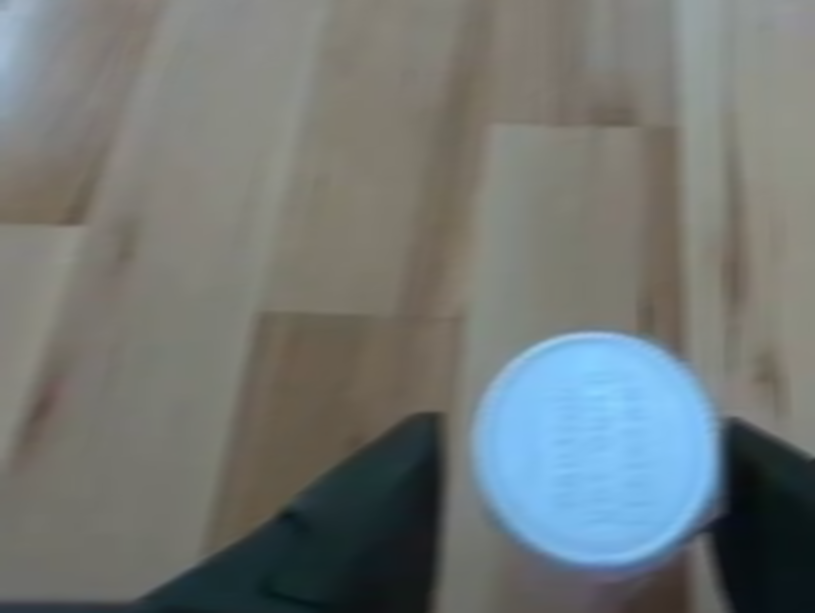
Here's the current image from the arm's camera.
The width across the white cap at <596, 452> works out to 26 millimeters.
